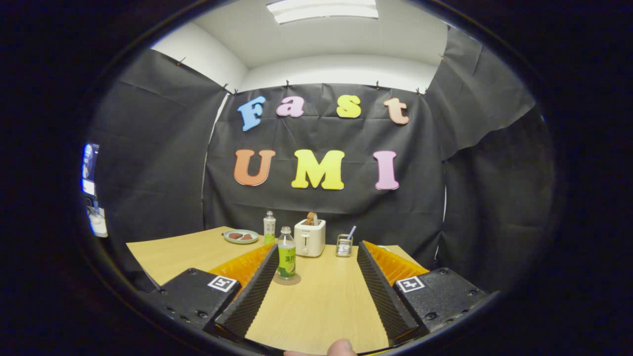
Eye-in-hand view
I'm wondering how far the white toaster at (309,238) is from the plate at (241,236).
Roughly 41.9 cm.
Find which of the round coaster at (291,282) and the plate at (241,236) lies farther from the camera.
The plate is the more distant one.
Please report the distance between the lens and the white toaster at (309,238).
The depth is 64.6 cm.
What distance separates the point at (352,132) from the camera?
I'd estimate 102.6 cm.
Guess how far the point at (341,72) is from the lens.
It's about 119.7 cm away.
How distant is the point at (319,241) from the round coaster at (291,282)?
Around 28.5 cm, point to point.
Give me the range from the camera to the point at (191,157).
It's about 89.8 cm away.
